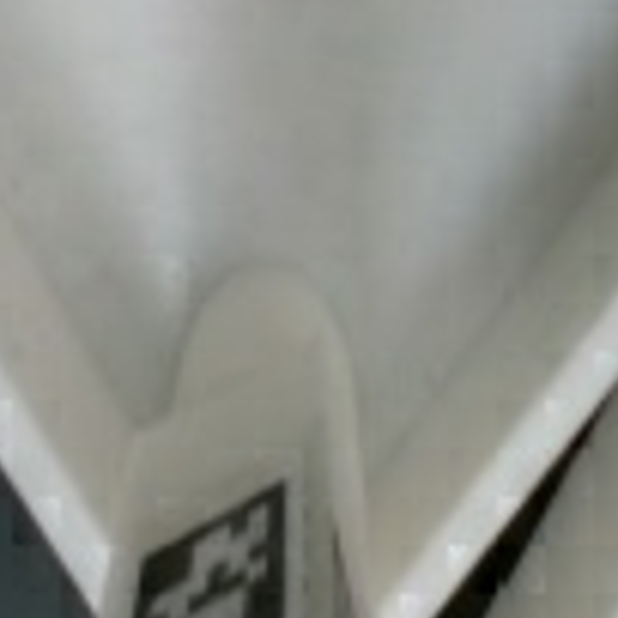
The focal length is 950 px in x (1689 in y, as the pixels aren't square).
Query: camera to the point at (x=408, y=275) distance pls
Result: 17.1 centimetres
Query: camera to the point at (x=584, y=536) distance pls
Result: 17.0 centimetres
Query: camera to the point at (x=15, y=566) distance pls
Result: 18.5 centimetres
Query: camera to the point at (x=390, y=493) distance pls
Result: 17.0 centimetres
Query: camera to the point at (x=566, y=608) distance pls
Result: 16.8 centimetres
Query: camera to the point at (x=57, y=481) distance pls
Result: 14.6 centimetres
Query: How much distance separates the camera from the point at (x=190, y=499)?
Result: 13.1 centimetres
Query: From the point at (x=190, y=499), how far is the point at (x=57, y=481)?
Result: 2.6 centimetres
